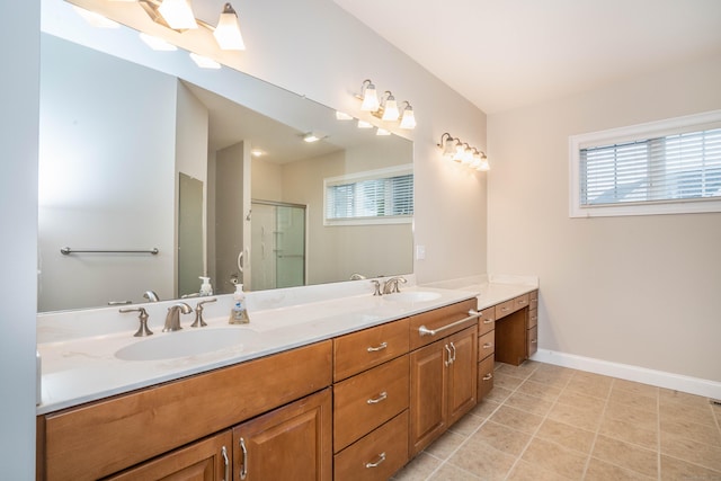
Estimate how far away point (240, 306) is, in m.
1.382
